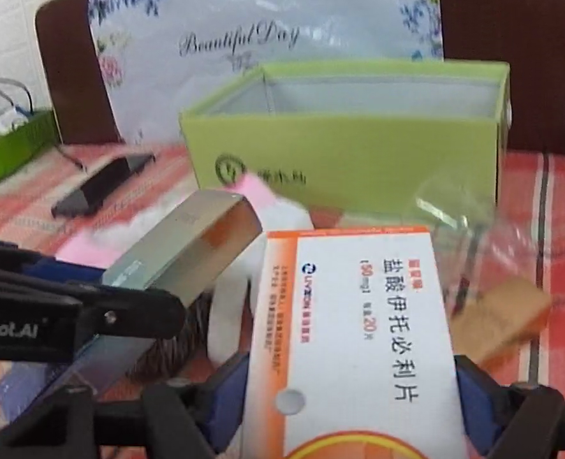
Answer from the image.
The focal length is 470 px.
Check which of the surface at (470, 434) and the surface at (482, 129) is farther from the camera.
(a) the surface at (470, 434)
(b) the surface at (482, 129)
b
Find the depth of the surface at (365, 125).
(a) 28.7 in
(b) 13.4 in
b
Give me the range from the camera to the surface at (463, 37).
(a) 16.7 in
(b) 10.8 in
a
Give me the range from the camera to the surface at (414, 7).
(a) 9.3 in
(b) 17.0 in
b
Let me know the depth of the surface at (267, 59).
(a) 40.0 in
(b) 21.0 in
(c) 76.1 in
(d) 11.0 in
b
